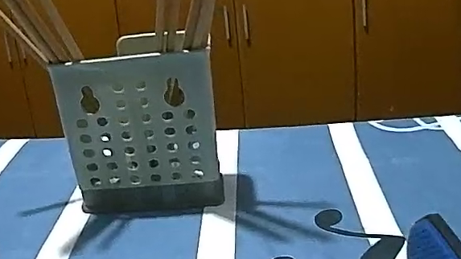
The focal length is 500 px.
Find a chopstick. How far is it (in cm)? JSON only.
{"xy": [49, 10], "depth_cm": 35.8}
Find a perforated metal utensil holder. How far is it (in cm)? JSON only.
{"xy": [138, 119], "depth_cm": 39.7}
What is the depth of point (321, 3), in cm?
150.1
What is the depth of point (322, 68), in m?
1.572
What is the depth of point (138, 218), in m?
0.414
